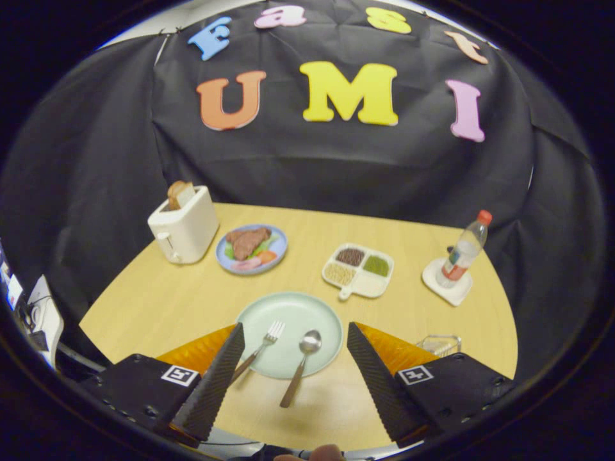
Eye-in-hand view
camera depth of the pale green plate at (x=296, y=308)	38 centimeters
camera depth of the table at (x=168, y=301)	37 centimeters
camera depth of the spoon at (x=302, y=365)	27 centimeters
camera depth of the fork at (x=267, y=340)	32 centimeters
camera depth of the white toaster at (x=183, y=225)	41 centimeters
camera depth of the spot at pixel (x=243, y=230)	59 centimeters
distance between the white toaster at (x=183, y=225) and the table at (x=168, y=301)	21 centimeters
depth of the spot at pixel (x=232, y=316)	37 centimeters
